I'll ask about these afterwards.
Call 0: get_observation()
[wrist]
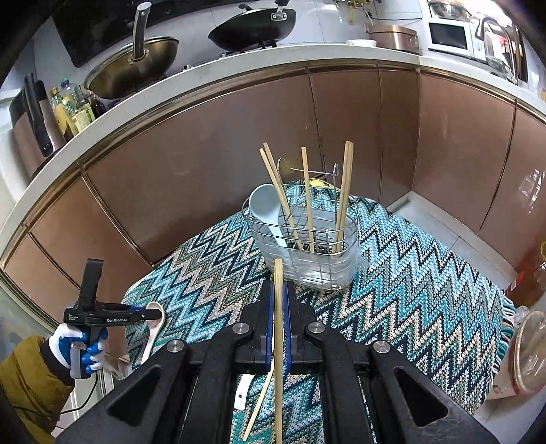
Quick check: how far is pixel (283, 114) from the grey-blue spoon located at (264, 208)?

11.6 inches

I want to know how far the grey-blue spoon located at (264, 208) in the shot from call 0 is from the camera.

11.4 inches

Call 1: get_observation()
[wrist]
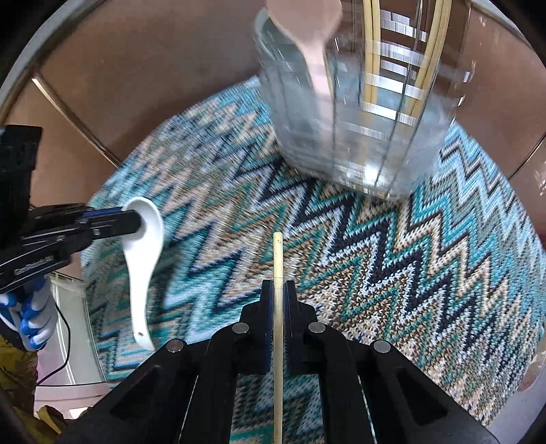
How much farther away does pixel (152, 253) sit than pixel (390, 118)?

1.2 inches

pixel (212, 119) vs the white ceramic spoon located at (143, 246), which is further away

pixel (212, 119)

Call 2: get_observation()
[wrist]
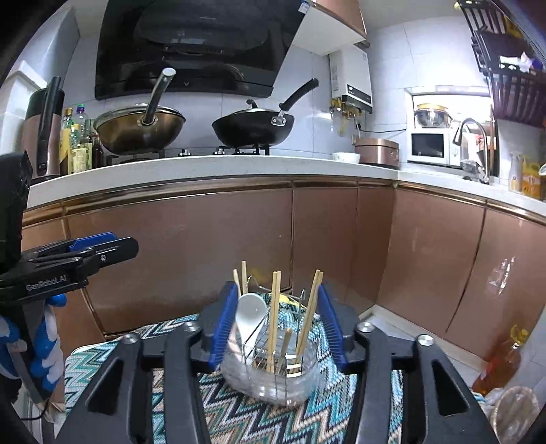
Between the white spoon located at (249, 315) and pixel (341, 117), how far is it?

58.8 inches

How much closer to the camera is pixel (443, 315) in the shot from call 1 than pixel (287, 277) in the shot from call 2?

19.7 inches

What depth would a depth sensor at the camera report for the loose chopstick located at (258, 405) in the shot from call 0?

7.7 inches

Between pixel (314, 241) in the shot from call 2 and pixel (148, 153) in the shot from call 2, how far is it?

25.0 inches

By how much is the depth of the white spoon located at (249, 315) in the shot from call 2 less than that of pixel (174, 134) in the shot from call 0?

3.9 inches

